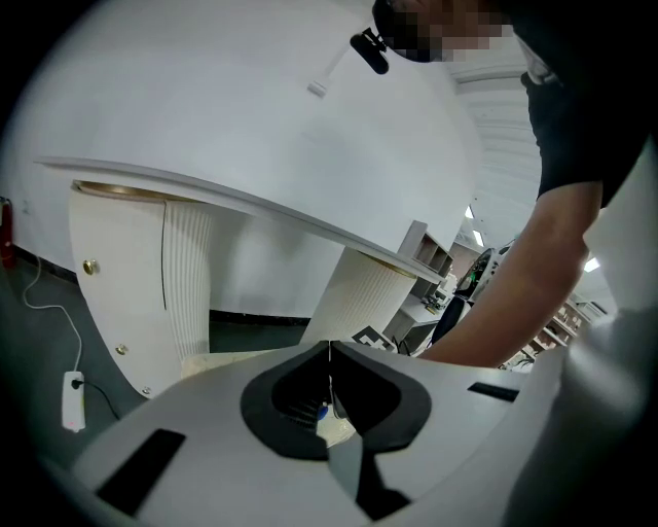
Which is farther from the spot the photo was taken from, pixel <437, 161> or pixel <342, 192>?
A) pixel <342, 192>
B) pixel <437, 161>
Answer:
B
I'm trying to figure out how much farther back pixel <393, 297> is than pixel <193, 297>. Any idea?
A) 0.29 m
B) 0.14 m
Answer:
B
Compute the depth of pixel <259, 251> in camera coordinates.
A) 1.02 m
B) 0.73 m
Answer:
B
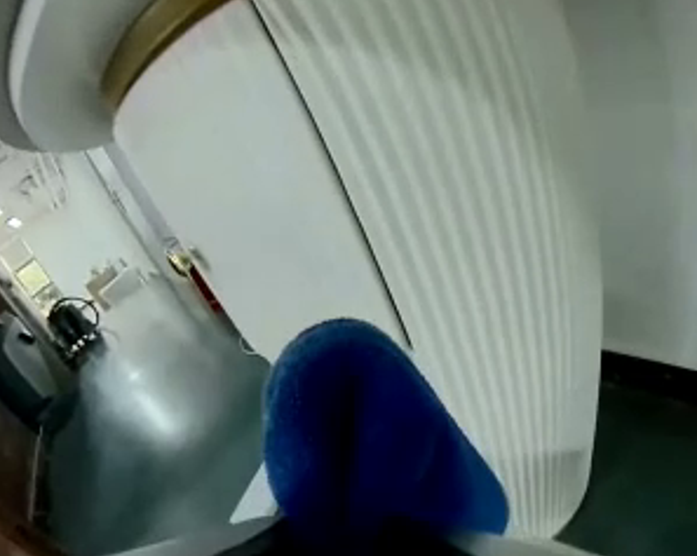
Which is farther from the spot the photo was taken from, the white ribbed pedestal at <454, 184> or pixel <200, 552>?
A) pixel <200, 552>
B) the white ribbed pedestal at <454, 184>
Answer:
B
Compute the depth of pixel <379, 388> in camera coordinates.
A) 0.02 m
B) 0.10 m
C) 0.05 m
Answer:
B
